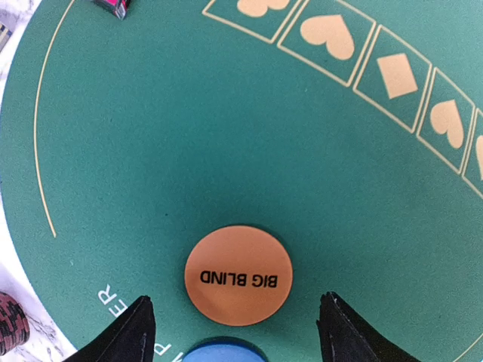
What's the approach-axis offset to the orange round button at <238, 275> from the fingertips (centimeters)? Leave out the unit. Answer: 2.0
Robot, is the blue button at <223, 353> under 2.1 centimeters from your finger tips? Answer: No
